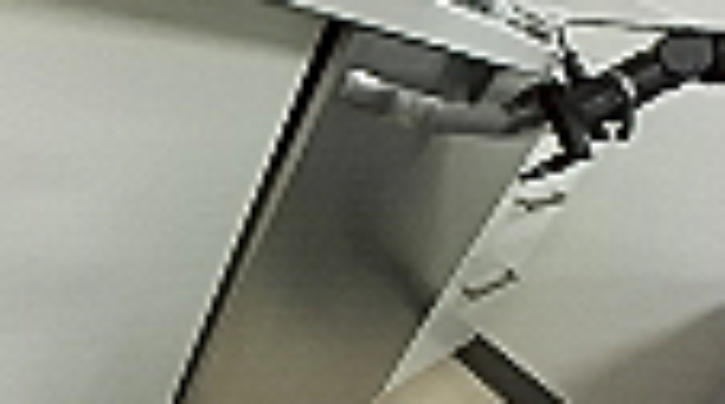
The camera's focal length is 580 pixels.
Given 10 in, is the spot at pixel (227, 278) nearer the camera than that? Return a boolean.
false
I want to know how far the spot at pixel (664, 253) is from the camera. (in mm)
About 1369 mm from the camera.
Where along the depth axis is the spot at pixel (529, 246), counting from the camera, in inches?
That's 57.9 in.
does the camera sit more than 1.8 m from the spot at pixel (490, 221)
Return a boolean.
false
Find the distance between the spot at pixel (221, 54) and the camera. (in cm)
Somewhere near 41.8 cm.
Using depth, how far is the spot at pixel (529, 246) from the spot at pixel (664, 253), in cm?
About 29.8 cm, straight-line.
